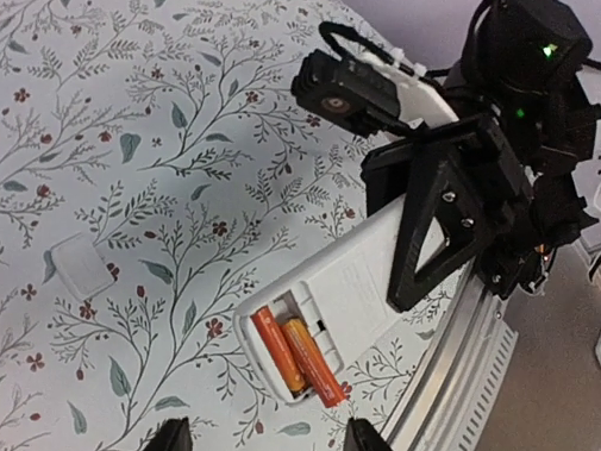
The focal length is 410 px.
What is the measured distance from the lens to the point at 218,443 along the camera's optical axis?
0.930 ft

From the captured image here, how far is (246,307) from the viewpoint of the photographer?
16.1 centimetres

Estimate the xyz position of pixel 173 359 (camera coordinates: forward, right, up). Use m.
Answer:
(0.294, -0.098, -0.105)

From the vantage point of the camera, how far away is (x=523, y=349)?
0.48m

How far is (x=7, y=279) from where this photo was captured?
256 mm

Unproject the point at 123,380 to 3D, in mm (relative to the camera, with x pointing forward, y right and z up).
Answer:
(270, -132, -117)

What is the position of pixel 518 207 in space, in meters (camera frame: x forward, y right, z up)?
(0.217, 0.129, 0.011)

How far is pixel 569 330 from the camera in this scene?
1.795ft

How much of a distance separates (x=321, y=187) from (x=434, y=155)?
223 millimetres

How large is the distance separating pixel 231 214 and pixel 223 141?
0.261ft

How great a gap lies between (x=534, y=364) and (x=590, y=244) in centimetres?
34.8

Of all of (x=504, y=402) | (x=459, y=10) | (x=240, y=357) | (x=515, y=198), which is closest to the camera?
(x=515, y=198)

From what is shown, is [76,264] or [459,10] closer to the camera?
[76,264]

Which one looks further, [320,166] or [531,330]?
[531,330]

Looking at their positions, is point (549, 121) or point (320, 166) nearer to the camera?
point (549, 121)

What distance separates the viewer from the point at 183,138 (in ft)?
1.22

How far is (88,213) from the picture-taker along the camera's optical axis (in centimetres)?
30.5

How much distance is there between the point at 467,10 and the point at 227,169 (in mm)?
464

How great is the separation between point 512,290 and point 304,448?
1.115 ft

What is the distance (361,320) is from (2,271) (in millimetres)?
269

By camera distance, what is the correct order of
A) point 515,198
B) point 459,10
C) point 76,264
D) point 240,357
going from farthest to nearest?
point 459,10 > point 240,357 > point 76,264 > point 515,198

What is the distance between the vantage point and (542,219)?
17.79 inches

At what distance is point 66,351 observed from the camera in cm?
25.9
